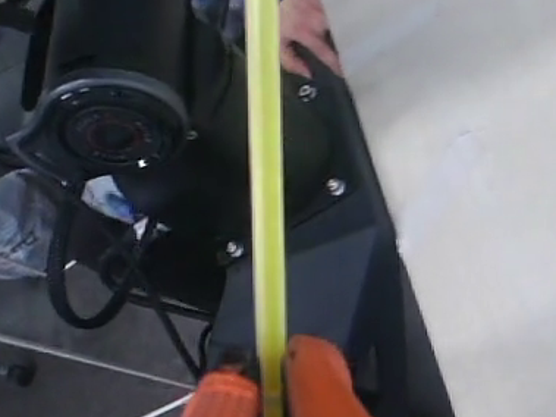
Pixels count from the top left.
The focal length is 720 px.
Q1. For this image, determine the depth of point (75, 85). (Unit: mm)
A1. 277 mm

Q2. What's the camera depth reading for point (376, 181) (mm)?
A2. 373 mm

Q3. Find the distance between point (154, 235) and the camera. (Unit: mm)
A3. 416 mm

